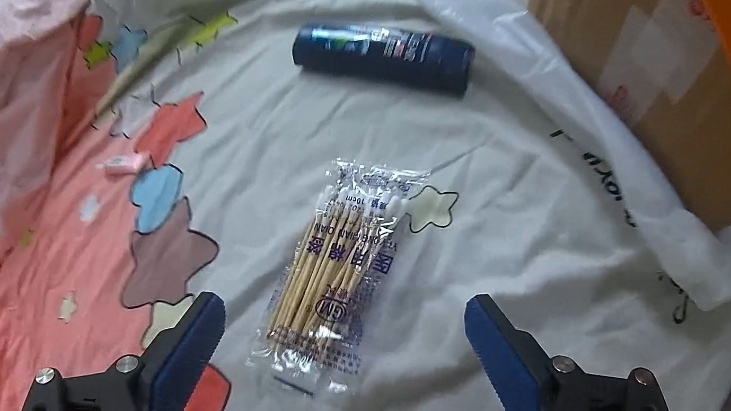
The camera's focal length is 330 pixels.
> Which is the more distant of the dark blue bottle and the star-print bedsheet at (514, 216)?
The dark blue bottle
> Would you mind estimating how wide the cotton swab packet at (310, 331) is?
4.9 centimeters
